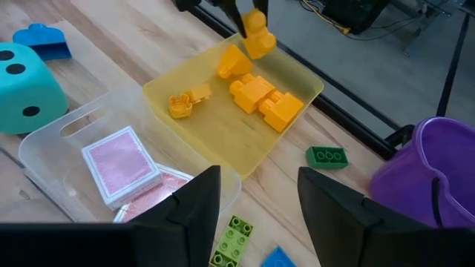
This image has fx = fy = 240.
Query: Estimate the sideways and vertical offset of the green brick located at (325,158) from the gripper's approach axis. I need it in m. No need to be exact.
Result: You'd move 0.13 m right and 0.12 m down.
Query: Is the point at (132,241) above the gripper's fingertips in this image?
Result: No.
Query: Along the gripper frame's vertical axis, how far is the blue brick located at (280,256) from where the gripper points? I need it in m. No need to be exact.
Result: Go 0.20 m down.
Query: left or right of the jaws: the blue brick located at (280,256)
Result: Right, I think.
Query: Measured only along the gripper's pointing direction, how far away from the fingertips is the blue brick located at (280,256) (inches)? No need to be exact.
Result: The blue brick located at (280,256): 5 in.
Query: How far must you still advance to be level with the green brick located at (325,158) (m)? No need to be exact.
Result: I'd say 0.26 m.
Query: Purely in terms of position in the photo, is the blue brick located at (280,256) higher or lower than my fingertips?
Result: The blue brick located at (280,256) is lower in the photo.
